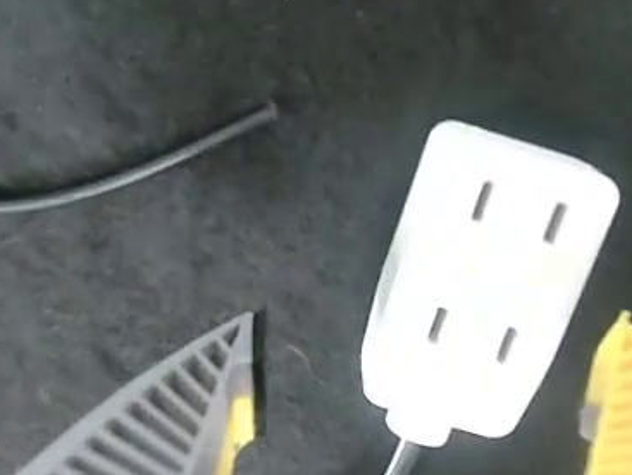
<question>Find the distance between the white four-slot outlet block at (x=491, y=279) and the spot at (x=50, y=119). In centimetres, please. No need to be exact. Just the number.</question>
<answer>8</answer>
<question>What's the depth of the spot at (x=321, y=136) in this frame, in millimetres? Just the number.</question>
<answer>142</answer>
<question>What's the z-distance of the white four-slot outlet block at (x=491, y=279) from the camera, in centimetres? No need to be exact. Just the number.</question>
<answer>13</answer>
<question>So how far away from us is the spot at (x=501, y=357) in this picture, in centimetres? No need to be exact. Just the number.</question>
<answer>14</answer>
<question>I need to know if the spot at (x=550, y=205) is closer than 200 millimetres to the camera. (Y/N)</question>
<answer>Y</answer>
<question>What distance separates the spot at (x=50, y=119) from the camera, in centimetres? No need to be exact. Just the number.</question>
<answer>14</answer>
